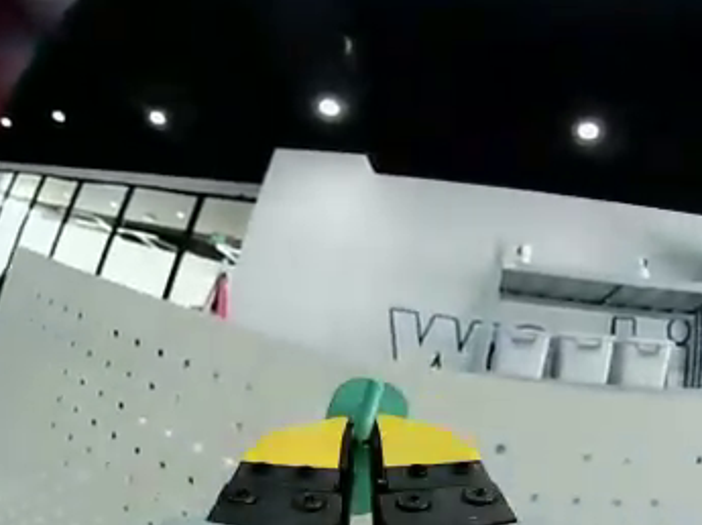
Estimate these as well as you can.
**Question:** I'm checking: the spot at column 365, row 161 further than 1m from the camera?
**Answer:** Yes.

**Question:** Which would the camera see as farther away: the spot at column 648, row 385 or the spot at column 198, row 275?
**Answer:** The spot at column 198, row 275 is further.

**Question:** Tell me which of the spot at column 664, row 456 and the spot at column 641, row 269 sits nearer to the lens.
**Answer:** The spot at column 664, row 456 is the nearer one.

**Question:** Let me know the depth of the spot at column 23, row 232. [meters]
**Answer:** 4.45m from the camera.

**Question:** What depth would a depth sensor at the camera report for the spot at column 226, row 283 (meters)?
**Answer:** About 2.66m.

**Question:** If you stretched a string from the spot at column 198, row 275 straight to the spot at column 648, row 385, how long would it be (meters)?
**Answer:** It's about 3.50m.

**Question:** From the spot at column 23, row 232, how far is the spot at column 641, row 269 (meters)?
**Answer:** About 6.37m apart.

